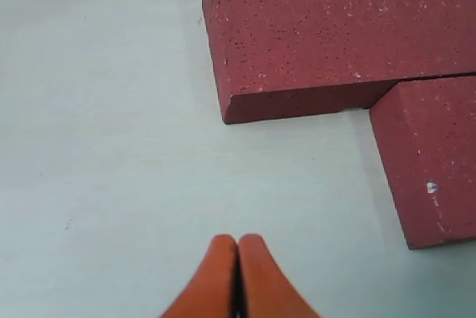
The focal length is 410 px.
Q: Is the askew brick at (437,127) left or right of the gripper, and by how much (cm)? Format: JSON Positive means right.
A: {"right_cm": 14.6}
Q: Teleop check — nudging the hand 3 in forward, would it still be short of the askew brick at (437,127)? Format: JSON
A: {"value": true}
